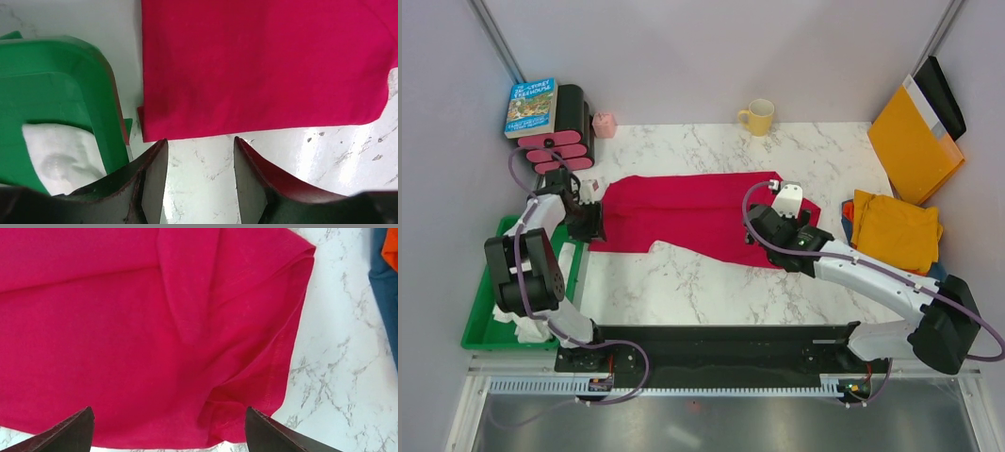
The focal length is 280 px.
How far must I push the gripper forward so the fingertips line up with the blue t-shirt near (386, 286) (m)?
0.176 metres
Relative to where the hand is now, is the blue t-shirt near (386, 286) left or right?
right
